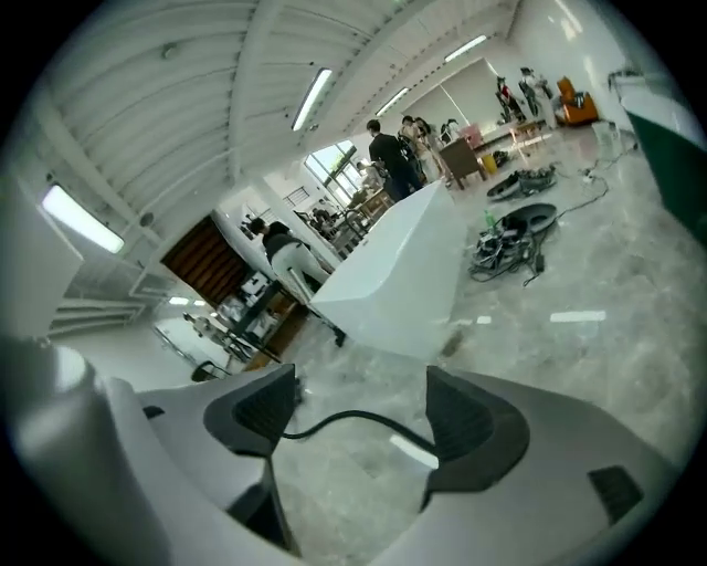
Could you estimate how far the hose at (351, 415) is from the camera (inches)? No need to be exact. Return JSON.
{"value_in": 36}
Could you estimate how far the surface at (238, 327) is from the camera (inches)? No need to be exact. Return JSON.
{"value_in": 79}
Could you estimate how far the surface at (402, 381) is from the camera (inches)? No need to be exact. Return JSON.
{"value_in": 35}
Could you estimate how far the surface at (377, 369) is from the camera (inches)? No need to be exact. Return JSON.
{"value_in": 42}
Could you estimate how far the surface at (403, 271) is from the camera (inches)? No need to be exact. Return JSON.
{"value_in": 29}
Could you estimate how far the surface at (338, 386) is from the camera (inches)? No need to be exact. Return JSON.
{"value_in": 47}
